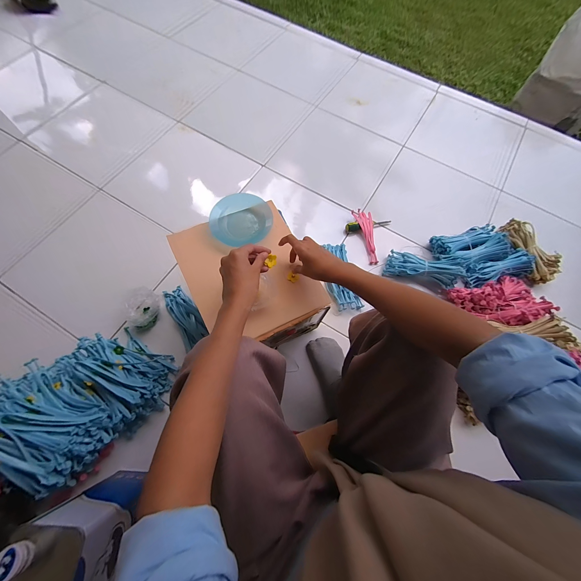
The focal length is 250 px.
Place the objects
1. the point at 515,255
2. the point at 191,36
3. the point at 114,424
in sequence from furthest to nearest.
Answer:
1. the point at 191,36
2. the point at 515,255
3. the point at 114,424

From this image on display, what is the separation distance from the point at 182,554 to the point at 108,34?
1.97 m

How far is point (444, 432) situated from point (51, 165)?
126.7cm

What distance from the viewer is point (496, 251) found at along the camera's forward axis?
75.0 cm

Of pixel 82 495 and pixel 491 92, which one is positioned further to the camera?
pixel 491 92

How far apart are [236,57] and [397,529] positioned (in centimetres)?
154.8

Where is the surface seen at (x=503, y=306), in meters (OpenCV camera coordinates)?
(0.541, 0.041, 0.644)

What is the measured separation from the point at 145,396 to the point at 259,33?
1.54 metres

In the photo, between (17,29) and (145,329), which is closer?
(145,329)

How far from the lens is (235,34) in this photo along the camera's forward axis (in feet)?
3.78

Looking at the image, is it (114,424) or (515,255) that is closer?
(114,424)

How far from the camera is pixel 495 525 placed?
15.0cm

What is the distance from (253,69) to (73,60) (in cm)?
101.4

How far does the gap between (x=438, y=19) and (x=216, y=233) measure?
87.42 inches

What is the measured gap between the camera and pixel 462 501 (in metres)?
0.18

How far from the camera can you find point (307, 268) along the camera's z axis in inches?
17.27

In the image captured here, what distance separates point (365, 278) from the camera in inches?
14.64

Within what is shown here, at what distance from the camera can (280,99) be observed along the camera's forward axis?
1047 mm

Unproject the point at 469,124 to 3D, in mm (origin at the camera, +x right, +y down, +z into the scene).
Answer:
(743, -690, 1052)

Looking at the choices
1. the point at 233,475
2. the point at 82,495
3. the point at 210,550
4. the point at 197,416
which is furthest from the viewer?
the point at 82,495

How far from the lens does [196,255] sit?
1.676 ft

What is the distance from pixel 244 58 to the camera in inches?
43.86

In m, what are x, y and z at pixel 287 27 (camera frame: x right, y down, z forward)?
(-0.012, -1.215, 1.170)
